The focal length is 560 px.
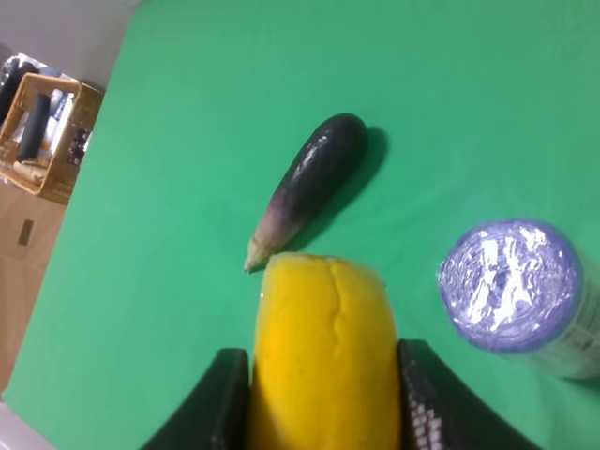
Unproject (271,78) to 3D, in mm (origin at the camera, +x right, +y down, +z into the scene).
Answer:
(-29, -166, 622)

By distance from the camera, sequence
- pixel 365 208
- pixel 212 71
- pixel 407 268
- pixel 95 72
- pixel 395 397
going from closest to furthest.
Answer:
pixel 395 397 → pixel 407 268 → pixel 365 208 → pixel 212 71 → pixel 95 72

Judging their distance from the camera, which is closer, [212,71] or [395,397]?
[395,397]

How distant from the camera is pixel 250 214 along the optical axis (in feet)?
1.923

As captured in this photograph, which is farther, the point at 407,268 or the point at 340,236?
the point at 340,236

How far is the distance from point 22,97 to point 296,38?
277.6cm

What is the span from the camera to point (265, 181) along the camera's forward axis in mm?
581

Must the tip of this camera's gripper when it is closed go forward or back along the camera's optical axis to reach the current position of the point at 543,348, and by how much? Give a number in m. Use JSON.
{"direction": "forward", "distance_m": 0.126}

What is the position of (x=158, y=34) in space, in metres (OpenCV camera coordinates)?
(-0.203, -0.285, 0.834)

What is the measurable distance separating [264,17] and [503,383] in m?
0.491

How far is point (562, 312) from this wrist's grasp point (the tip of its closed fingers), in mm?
158

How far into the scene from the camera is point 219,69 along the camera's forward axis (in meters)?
0.697

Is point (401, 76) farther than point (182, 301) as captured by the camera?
No

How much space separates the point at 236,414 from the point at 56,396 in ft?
2.370

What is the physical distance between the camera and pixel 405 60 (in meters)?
0.493

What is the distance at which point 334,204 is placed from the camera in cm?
50.2

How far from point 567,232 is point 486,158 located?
8.2cm

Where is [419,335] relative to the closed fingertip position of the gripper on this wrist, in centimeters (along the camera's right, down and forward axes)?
(8.3, 4.5, 28.6)

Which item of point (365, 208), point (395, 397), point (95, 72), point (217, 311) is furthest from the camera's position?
point (95, 72)

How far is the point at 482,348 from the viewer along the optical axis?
0.256 metres

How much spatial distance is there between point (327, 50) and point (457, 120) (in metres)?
0.191

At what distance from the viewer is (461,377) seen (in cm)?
37.3

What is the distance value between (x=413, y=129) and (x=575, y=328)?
25.2cm

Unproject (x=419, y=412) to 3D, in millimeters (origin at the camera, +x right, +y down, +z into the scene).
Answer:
(21, 32, 98)

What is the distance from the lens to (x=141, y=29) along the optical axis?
877 millimetres

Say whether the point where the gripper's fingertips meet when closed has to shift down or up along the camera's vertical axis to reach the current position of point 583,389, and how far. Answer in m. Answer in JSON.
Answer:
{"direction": "down", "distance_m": 0.060}

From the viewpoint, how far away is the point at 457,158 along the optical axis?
1.399ft
